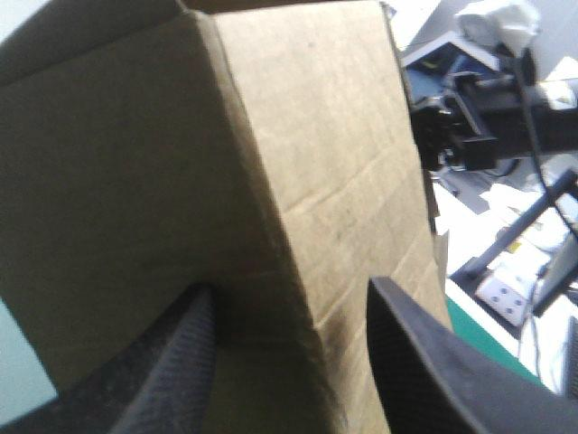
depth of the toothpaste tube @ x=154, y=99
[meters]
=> No toothpaste tube in this image
Would you say the surface at x=480, y=243 lies more than 3 m from where the camera is? Return a boolean.
=> False
Depth reading at the surface at x=137, y=292? [meters]
=> 0.127
